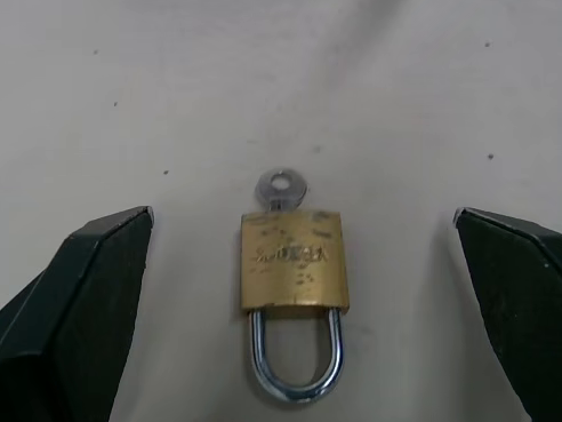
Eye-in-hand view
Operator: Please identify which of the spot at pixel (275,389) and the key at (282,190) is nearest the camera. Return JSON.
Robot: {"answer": "spot at pixel (275,389)"}
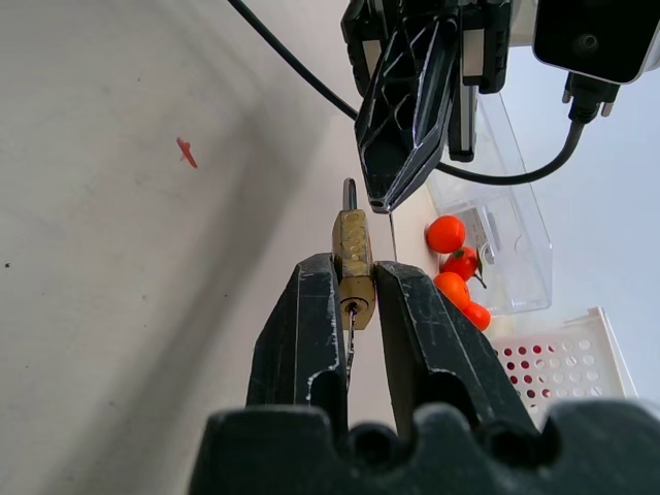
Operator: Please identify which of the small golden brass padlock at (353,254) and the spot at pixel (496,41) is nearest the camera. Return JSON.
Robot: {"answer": "small golden brass padlock at (353,254)"}
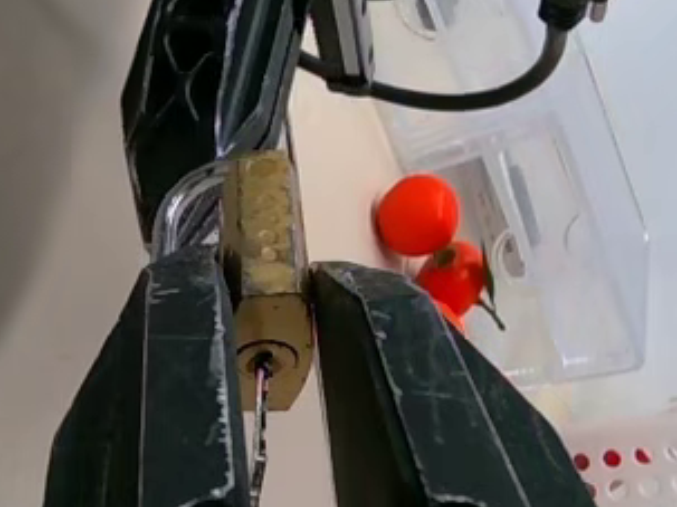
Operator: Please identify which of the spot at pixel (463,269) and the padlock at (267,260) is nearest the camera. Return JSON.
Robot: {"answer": "padlock at (267,260)"}
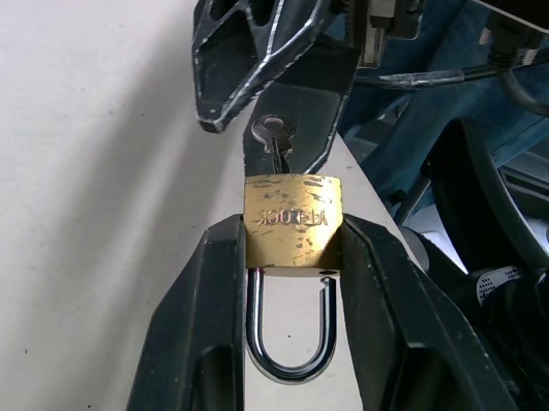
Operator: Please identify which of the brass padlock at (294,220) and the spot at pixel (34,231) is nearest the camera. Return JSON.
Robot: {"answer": "brass padlock at (294,220)"}
